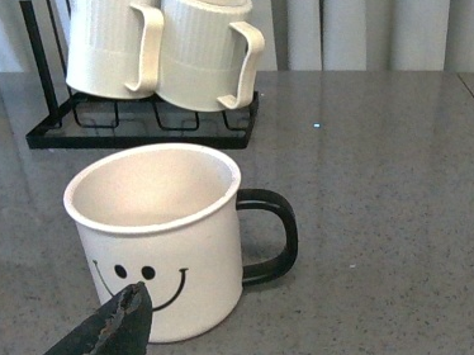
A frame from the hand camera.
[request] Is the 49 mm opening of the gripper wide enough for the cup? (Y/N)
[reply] N.
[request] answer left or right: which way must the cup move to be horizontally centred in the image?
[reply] Right.
